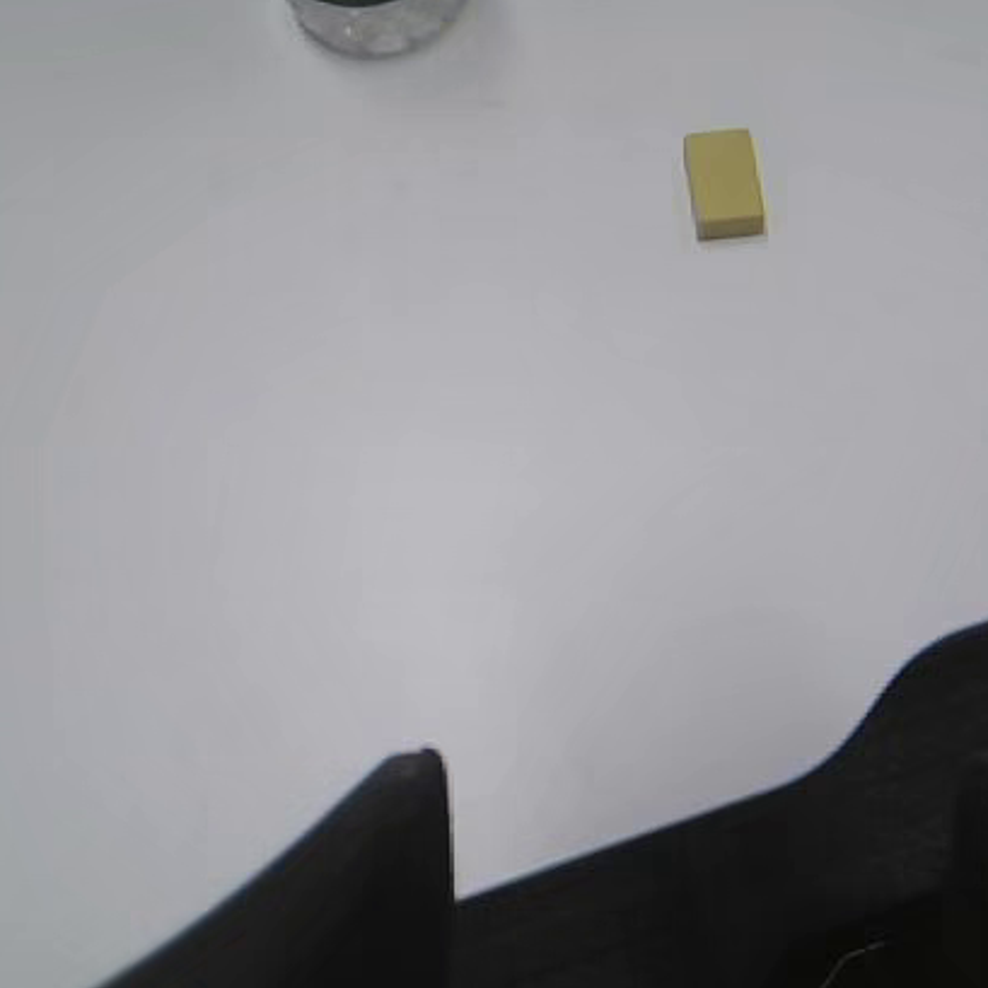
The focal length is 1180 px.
### How far forward, along the gripper's axis, is the yellow eraser @ (723,158) from the tips of the jaws? Tell me briefly.
Around 28.9 cm to go.

### How far do I shift left or right to line up with the yellow eraser @ (723,158)? Tell me briefly.
Best guess: 1.2 cm right.

### In the tool frame, where vertically is the yellow eraser @ (723,158) compared with the gripper's line of pointing? Tell me briefly.
Around 4.5 cm up, I think.

